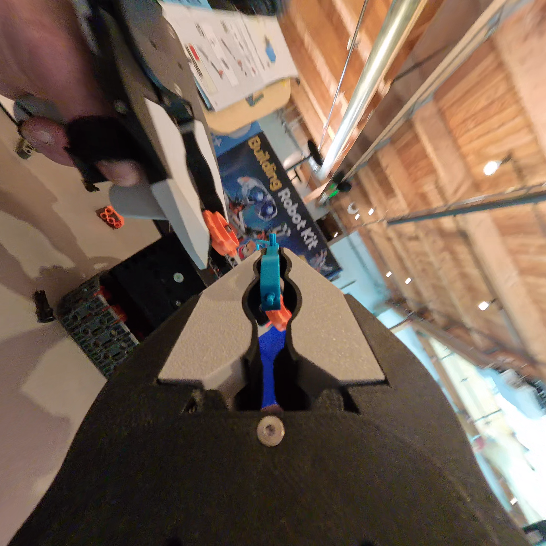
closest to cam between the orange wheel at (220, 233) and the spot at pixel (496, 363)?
The orange wheel at (220, 233)
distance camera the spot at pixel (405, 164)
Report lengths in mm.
Roughly 4137 mm
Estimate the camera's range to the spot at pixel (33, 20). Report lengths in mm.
Roughly 108 mm
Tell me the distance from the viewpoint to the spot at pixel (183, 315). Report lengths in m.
Roughly 0.084 m
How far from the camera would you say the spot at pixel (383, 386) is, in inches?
Roughly 2.5 in
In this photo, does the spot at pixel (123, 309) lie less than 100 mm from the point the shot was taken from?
No
